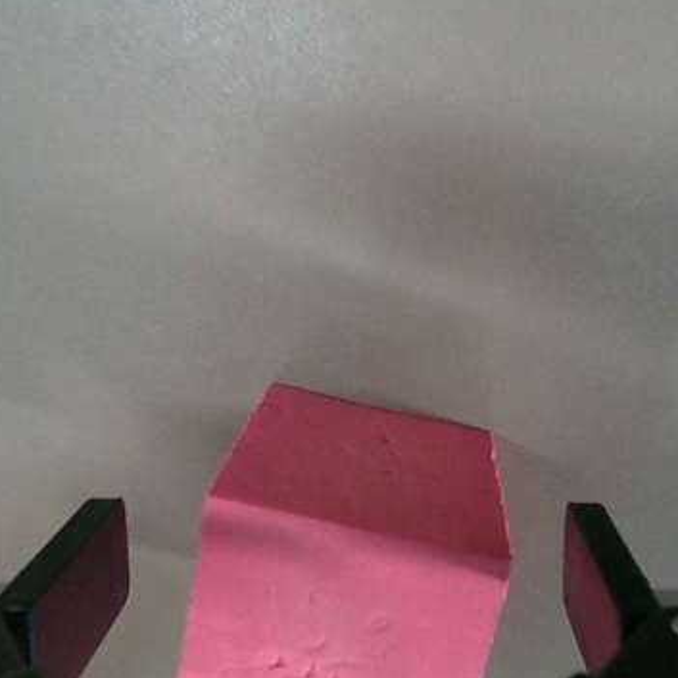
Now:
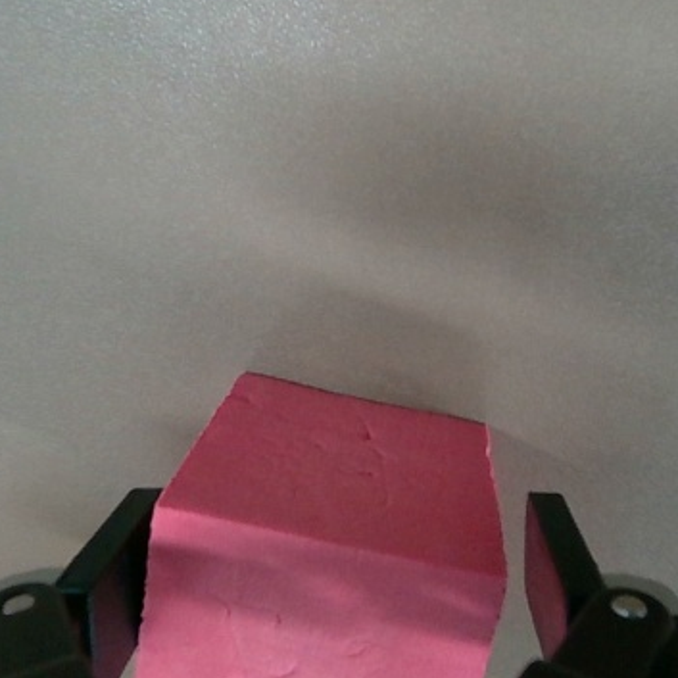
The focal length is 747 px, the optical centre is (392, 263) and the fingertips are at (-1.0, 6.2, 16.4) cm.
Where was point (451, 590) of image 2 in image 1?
[463, 573]
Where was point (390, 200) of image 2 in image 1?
[408, 230]
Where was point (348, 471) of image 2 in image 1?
[370, 469]
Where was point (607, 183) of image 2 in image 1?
[602, 216]
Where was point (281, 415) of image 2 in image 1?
[309, 421]
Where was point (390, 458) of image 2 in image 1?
[407, 459]
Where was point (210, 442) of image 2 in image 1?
[248, 443]
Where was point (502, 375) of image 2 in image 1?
[506, 387]
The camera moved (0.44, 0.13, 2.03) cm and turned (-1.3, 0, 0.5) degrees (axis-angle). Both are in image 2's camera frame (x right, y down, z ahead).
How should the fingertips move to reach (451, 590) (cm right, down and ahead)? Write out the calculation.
In image 1: (463, 573)
Lens distortion: small
Corrected for the turn = (463, 573) rotated by (1.3, 0, -0.5) degrees = (465, 553)
Disparity in y = 553 - 590 = -37 px
Pixels from centre = 553 - 263 = 290 px
Depth = (focal length * move down - pixels from centre * move ahead) / disparity = (747 * 0.13 - 290 * 2.03) / (-37) = (97.11 - 588.7) / (-37) = -491.59 / (-37) = 13.3 cm
Right of the camera = (x - centre x) * depth / focal length = (451 - 392) * 13.3 / 747 = 1.1 cm
Down from the camera = (y - centre y) * depth / focal length = (590 - 263) * 13.3 / 747 = 5.8 cm
From the fingertips = (right, down, depth) - fingertips = (1.1, 5.8, 13.3) - (-1.0, 6.2, 16.4) = (2.1, -0.4, -3.1) cm
Is that point where the fingertips would close? maybe
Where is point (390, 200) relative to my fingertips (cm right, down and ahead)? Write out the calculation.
In image 1: (408, 230)
Lens distortion: small
Corrected for the turn = (408, 230) rotated by (1.3, 0, -0.5) degrees = (408, 213)
Disparity in x = 408 - 390 = 18 px
Pixels from centre = 408 - 392 = 16 px
Depth = (focal length * move right - pixels from centre * move ahead) / disparity = (747 * 0.44 - 16 * 2.03) / 18 = (328.68 - 32.48) / 18 = 296.2 / 18 = 16.5 cm
Right of the camera = (x - centre x) * depth / focal length = (390 - 392) * 16.5 / 747 = 0.0 cm
Down from the camera = (y - centre y) * depth / focal length = (200 - 263) * 16.5 / 747 = -1.4 cm
From the fingertips = (right, down, depth) - fingertips = (0.0, -1.4, 16.5) - (-1.0, 6.2, 16.4) = (1.0, -7.6, 0.1) cm
Is that point where the fingertips would close? no
